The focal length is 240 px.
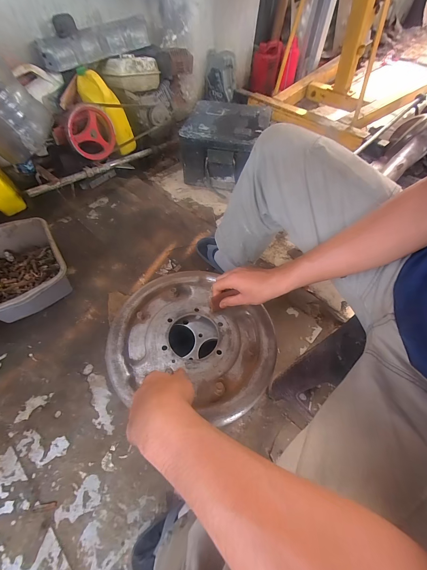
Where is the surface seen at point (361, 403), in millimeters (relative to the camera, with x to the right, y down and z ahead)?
(167, 134, 274)

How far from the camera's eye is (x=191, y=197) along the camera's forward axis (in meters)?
1.131

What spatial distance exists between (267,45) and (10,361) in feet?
6.946

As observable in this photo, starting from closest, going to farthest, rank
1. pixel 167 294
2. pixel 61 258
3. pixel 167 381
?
pixel 167 381, pixel 167 294, pixel 61 258

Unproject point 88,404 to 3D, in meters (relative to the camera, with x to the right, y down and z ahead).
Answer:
(-0.322, 0.308, 0.624)

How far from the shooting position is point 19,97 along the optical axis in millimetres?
781

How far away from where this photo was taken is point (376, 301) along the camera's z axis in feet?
1.174

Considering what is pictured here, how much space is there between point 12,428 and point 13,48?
127.1cm

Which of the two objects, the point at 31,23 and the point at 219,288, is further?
the point at 31,23

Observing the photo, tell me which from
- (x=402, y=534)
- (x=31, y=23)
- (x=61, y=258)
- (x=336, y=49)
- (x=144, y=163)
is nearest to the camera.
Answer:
(x=402, y=534)

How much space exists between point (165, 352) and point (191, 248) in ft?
1.834

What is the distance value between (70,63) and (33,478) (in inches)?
51.49

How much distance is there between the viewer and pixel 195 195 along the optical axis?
3.765 feet

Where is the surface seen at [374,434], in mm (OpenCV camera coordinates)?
(154, 144, 232)

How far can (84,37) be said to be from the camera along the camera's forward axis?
2.884ft

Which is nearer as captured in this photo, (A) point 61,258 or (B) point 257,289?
(B) point 257,289

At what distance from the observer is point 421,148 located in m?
1.008

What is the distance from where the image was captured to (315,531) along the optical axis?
131mm

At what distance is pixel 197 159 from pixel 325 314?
0.836m

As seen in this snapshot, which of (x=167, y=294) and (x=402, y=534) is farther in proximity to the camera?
(x=167, y=294)

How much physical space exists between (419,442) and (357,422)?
5.1 centimetres

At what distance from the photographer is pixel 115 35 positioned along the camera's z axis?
0.944 meters

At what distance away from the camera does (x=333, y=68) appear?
1620mm
